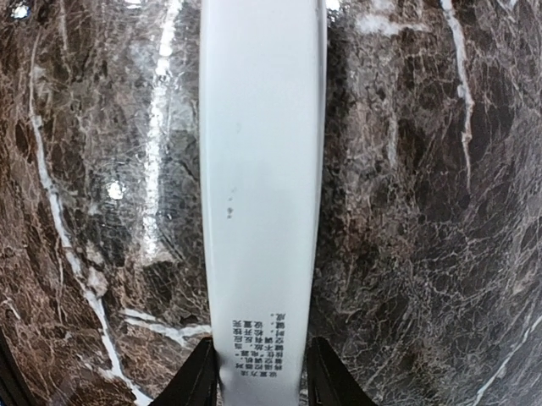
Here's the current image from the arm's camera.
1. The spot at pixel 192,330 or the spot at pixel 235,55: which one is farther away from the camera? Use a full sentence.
Of the two, the spot at pixel 192,330 and the spot at pixel 235,55, the farther is the spot at pixel 192,330.
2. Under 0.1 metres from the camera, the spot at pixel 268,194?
yes
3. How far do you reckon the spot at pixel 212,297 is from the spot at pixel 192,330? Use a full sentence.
A straight line from the spot at pixel 212,297 to the spot at pixel 192,330 would be 0.049 metres long.
